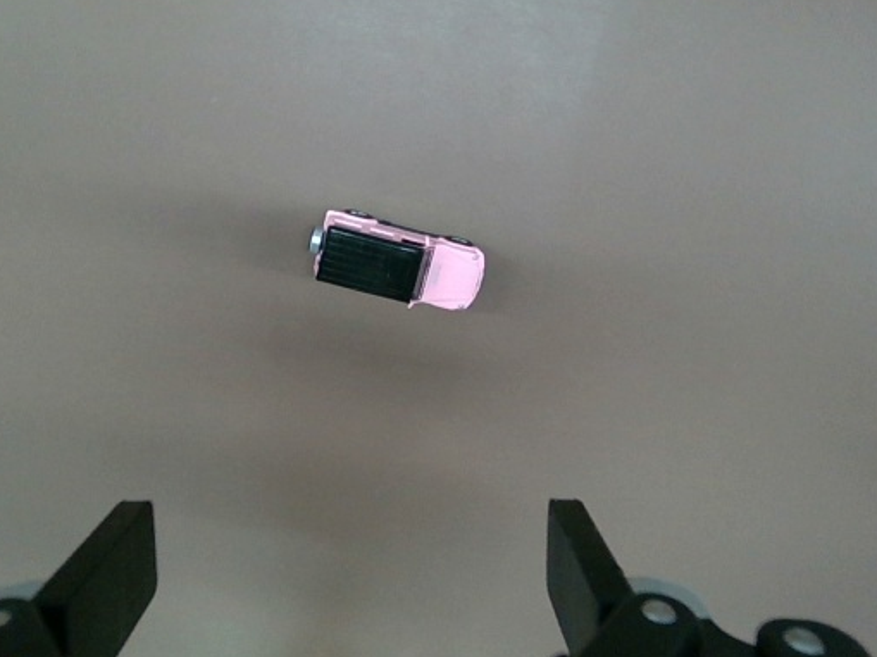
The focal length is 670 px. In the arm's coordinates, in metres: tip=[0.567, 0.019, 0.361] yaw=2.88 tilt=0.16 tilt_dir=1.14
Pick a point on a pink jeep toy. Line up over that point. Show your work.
Pink jeep toy: pixel (367, 254)
Going straight down, the gripper lands at: (391, 236)
Error right in the picture ≈ -0.018 m
Error up in the picture ≈ -0.011 m
Picture right, in the arm's axes = (cos(yaw), sin(yaw)) = (cos(2.88), sin(2.88)) = (-0.966, 0.259)
Picture up, in the arm's axes = (-sin(yaw), cos(yaw)) = (-0.259, -0.966)
Move = error right × picture right + error up × picture up = -0.018 × (-0.966, 0.259) + (-0.011) × (-0.259, -0.966) = (0.020, 0.006) m
Target = tip + move = (0.567, 0.019) + (0.020, 0.006) = (0.587, 0.025) m
Distance to move = √(0.020² + 0.006²) = 0.021 m
Lined up to begin with (within 0.02 m)? 0.021 ≥ 0.02, so no
